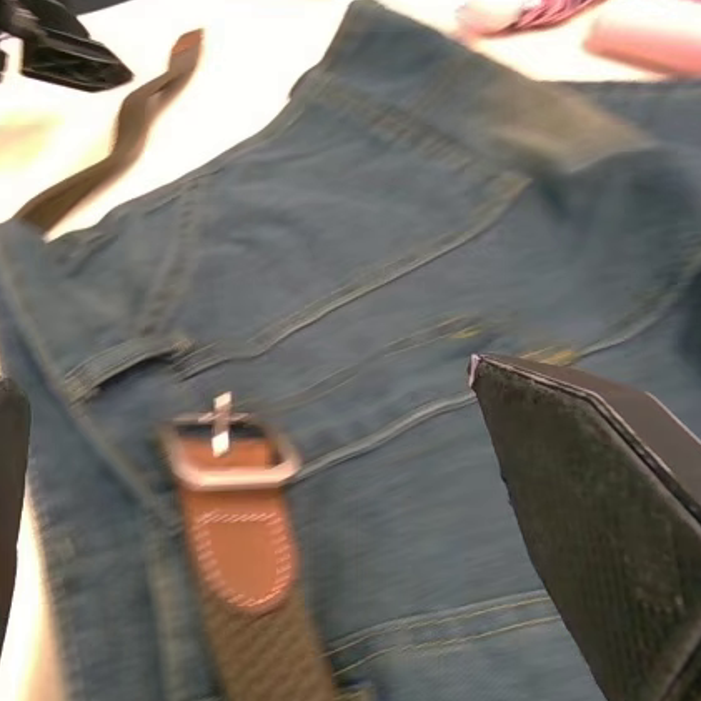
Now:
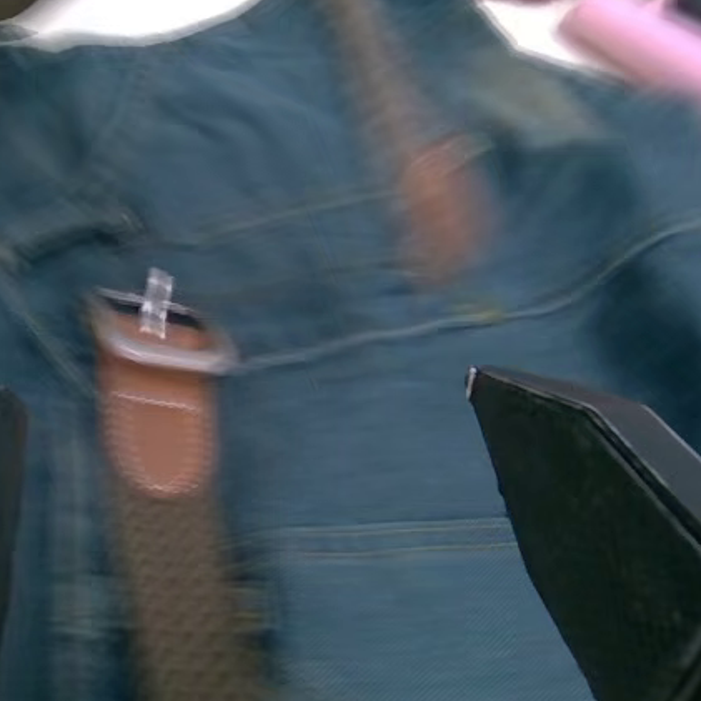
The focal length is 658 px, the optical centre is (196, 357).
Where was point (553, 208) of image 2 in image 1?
[609, 230]
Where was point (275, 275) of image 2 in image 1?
[334, 367]
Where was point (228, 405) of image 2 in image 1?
[308, 508]
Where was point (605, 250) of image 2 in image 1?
[675, 260]
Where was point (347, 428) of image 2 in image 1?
[432, 507]
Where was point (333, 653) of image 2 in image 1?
out of view
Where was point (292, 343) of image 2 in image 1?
[361, 432]
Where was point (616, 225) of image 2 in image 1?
[681, 231]
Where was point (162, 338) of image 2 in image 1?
[231, 457]
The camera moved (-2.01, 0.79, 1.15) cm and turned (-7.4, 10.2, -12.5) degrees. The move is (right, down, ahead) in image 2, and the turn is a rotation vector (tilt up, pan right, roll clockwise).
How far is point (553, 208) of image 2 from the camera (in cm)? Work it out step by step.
Match in image 1: (609, 230)
Lens distortion: small
Corrected for the turn = (609, 230) rotated by (7.4, -10.2, 12.5) degrees = (493, 231)
Parallax in x = 493 - 553 = -60 px
Pixels from centre = 493 - 196 = 297 px
Depth = (focal length * move right - pixels from centre * move ahead) / parallax = (658 * (-2.01) - 297 * 1.15) / (-60) = (-1322.58 - 341.55) / (-60) = -1664.13 / (-60) = 27.7 cm
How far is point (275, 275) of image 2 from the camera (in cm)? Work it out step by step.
Match in image 1: (334, 367)
Lens distortion: small
Corrected for the turn = (334, 367) rotated by (7.4, -10.2, 12.5) degrees = (220, 299)
Parallax in x = 220 - 275 = -55 px
Pixels from centre = 220 - 196 = 24 px
Depth = (focal length * move right - pixels from centre * move ahead) / parallax = (658 * (-2.01) - 24 * 1.15) / (-55) = (-1322.58 - 27.6) / (-55) = -1350.18 / (-55) = 24.5 cm
